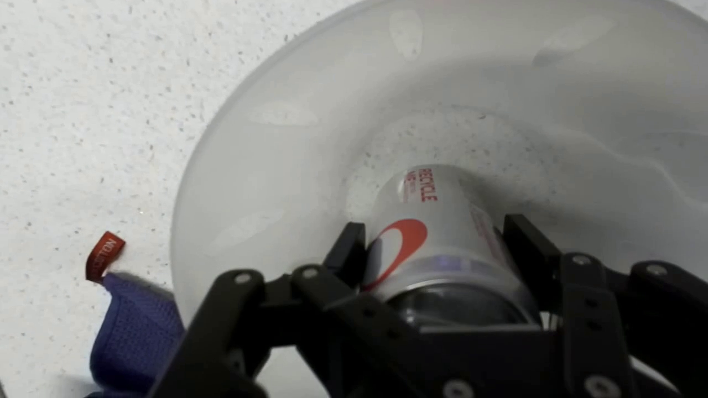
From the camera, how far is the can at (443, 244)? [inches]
5.0

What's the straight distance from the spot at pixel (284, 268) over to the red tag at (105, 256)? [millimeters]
113

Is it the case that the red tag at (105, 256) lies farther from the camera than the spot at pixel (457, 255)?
Yep

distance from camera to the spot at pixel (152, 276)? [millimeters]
248

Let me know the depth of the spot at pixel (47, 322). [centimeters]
27.4

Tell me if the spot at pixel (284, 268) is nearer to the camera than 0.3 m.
Yep

